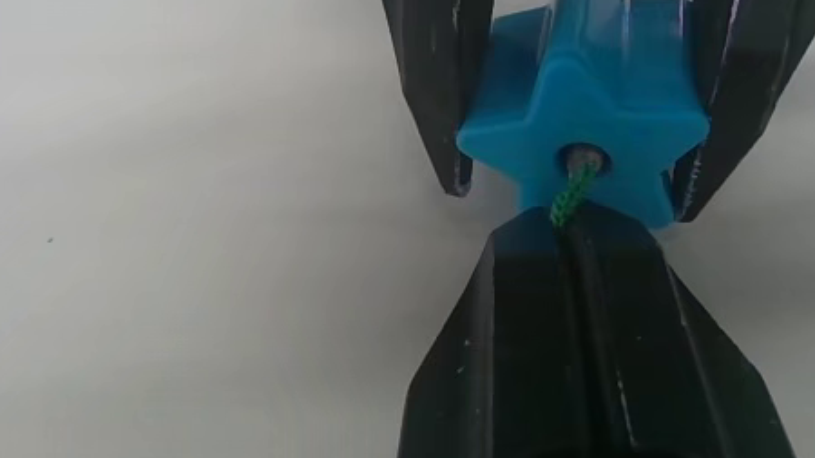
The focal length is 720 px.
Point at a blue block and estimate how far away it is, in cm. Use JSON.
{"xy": [589, 67], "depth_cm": 8.1}
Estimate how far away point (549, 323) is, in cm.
6.5
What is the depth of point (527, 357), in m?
0.061
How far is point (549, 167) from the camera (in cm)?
8.9
